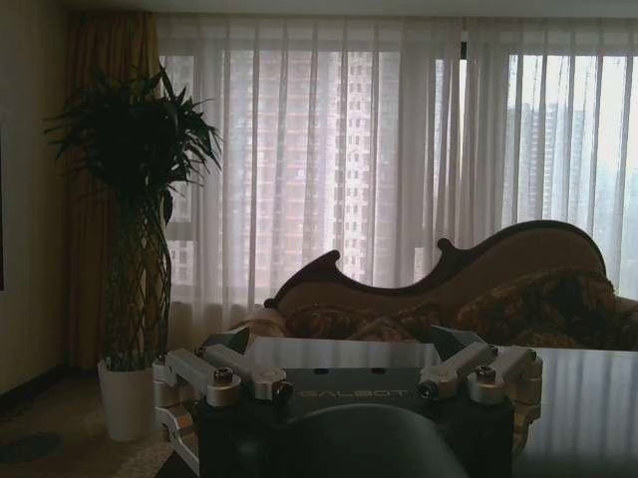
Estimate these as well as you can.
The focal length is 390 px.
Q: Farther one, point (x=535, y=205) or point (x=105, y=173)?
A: point (x=535, y=205)
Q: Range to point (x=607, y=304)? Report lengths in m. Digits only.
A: 1.62
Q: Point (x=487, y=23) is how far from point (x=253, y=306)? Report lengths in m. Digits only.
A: 2.35
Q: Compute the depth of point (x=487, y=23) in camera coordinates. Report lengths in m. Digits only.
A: 2.47
